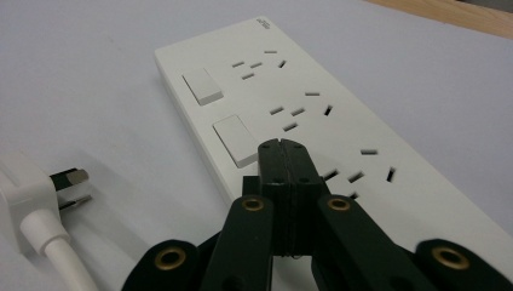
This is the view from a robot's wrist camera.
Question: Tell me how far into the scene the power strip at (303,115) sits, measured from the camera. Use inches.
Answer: about 5.3in

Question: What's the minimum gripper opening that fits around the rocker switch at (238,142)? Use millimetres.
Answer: about 13mm

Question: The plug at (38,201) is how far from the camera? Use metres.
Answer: about 0.104m

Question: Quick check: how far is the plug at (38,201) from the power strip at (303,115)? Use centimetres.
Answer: about 12.1cm

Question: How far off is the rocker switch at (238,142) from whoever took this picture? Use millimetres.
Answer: about 124mm

